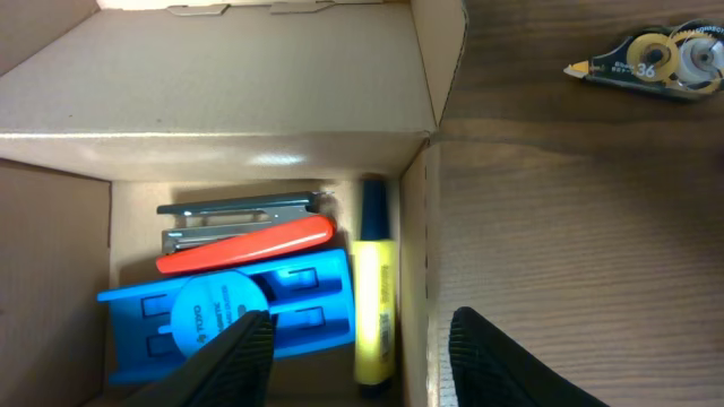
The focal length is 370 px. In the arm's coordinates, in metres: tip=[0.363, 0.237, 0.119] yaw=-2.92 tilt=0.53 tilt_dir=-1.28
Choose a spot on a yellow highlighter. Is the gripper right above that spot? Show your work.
Yellow highlighter: pixel (376, 253)
Going straight down, the gripper lands at: (367, 285)
Error right in the picture ~ 0.005 m
Error up in the picture ~ 0.016 m
Picture right, in the arm's axes = (cos(yaw), sin(yaw)) = (cos(-2.92), sin(-2.92)) = (-0.976, -0.220)
Picture up, in the arm's axes = (-sin(yaw), cos(yaw)) = (0.220, -0.976)
Move = error right * picture right + error up * picture up = 0.005 * (-0.976, -0.220) + 0.016 * (0.220, -0.976) = (-0.001, -0.017) m
Target = tip + move = (0.363, 0.237) + (-0.001, -0.017) = (0.362, 0.220) m
Length of the move = sqrt((-0.001)**2 + (-0.017)**2) = 0.017 m
Lined up (within 0.02 m)? 0.017 < 0.02, so yes
